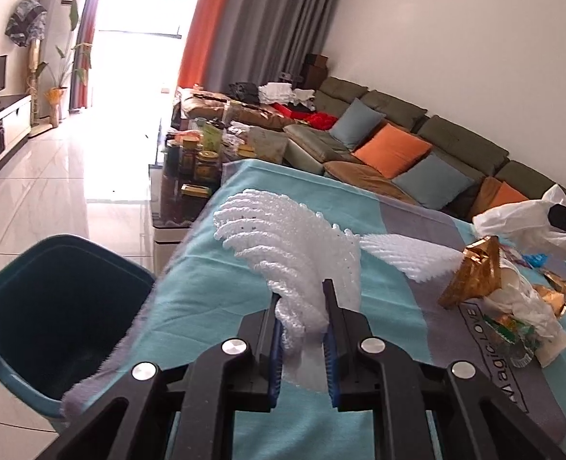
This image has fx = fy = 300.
Give me the direct distance from the point at (67,279) to the point at (194,39). In metres, please. Roughly is fine. Leave out the unit.

3.2

how far is the point at (234,63) from the point at (133,306) in real life
In metres, please. Roughly is fine. Leave out the unit.

3.3

How much distance separates the camera from the point at (234,63) in metres? Roughly is fine. Leave out the unit.

3.0

How far is the point at (133,306) from where the picture was taken in metres? Roughly is fine. Leave out the unit.

0.3

Could you estimate how far the point at (194,39) is from the camera in metres? Roughly is fine. Leave out the unit.

2.6

depth of the point at (77,118)
In metres, please. Roughly is fine. Leave out the unit.

2.3

